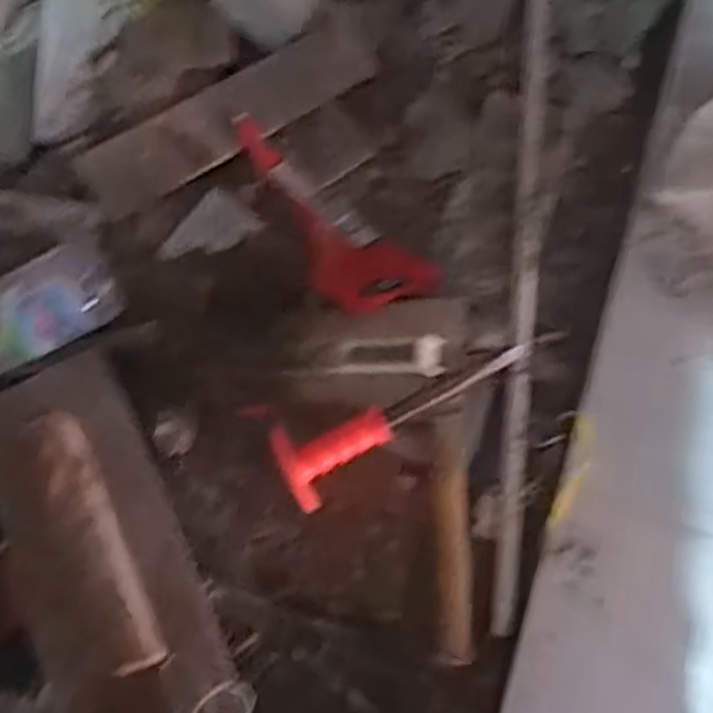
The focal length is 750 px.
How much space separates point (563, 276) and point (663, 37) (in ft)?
1.05

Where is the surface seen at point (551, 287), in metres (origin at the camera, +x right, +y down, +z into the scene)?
(0.192, -0.070, 0.751)

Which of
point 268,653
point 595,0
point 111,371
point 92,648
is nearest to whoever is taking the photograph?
point 92,648

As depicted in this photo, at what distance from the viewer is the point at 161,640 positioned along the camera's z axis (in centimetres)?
61.8

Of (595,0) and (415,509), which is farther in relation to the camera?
(595,0)

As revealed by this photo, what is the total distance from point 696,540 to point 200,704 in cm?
43.9

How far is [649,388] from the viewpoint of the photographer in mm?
704

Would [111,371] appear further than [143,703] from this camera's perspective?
Yes

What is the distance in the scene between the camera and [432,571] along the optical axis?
0.68 m

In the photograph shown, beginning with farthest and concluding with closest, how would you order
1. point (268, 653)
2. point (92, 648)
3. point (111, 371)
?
point (111, 371) > point (268, 653) > point (92, 648)

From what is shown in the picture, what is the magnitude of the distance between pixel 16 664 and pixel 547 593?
0.46 meters

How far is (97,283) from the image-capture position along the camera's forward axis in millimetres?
706

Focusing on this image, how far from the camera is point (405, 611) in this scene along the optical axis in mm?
673

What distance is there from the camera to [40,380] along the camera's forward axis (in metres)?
0.72

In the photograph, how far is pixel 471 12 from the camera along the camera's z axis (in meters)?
0.87

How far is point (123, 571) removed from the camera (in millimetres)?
624

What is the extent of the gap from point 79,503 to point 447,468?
326mm

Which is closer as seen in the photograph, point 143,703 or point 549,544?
point 143,703

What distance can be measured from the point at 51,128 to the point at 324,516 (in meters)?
0.52

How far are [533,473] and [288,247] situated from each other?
1.022 ft

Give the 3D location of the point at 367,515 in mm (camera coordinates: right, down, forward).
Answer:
(9, 145, 698)

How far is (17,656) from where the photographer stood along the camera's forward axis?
657 millimetres

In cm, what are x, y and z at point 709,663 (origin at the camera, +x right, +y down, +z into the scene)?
(29.0, 25.1, 65.5)
